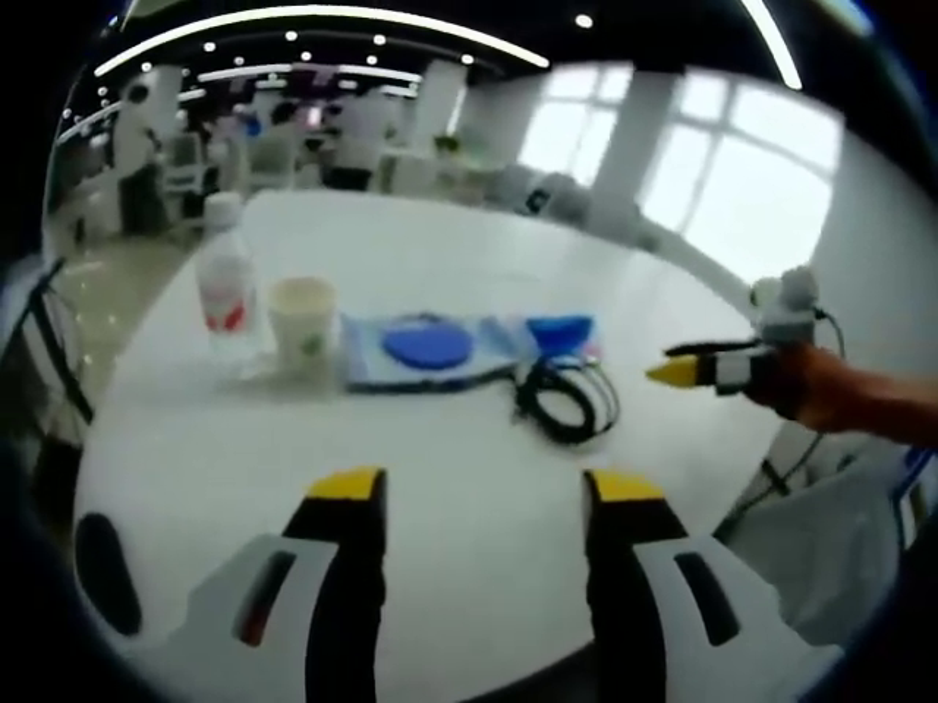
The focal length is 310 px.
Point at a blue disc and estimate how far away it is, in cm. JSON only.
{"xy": [425, 344], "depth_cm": 35.6}
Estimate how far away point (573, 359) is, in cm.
43.2
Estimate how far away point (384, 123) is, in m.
2.02
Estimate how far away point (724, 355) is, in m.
0.22
